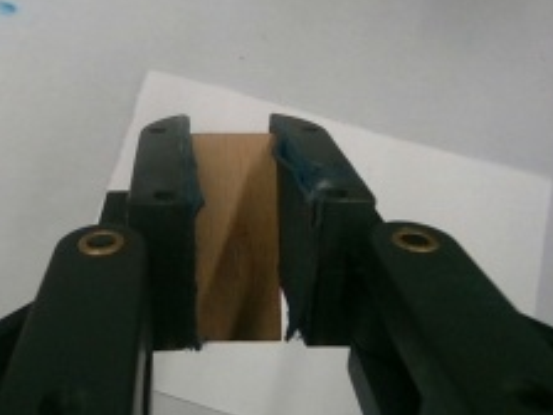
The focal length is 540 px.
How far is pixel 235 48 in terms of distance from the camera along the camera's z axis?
20.2cm

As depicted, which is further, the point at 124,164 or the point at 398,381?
the point at 124,164

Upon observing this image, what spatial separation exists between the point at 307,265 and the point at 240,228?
1.7 cm

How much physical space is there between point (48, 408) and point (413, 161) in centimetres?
16.8

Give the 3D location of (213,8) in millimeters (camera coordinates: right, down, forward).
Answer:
(-25, -78, 206)

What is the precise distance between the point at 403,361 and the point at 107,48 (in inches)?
6.58

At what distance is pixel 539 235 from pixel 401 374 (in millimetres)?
141

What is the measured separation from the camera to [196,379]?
0.166 meters

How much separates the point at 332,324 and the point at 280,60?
138 millimetres

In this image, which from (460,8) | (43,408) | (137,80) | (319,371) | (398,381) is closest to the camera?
(43,408)

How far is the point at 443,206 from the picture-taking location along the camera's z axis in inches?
7.62

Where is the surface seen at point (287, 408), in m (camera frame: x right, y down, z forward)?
(0.003, 0.062, 0.168)

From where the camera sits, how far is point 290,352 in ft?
0.567

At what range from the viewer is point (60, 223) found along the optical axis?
0.572ft

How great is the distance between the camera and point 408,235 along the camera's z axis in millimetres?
80

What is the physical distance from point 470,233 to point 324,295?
0.123 m

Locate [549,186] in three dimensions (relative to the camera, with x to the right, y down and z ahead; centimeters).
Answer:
(9.3, -0.7, 20.1)

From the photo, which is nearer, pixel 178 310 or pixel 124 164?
pixel 178 310

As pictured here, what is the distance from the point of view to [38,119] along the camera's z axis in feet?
0.604

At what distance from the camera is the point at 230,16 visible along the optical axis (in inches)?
8.11

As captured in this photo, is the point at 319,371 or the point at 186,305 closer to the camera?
the point at 186,305

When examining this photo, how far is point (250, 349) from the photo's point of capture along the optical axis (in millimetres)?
171

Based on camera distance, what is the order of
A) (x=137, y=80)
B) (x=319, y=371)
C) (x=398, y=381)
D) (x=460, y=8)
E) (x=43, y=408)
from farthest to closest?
(x=460, y=8) > (x=137, y=80) > (x=319, y=371) > (x=398, y=381) > (x=43, y=408)
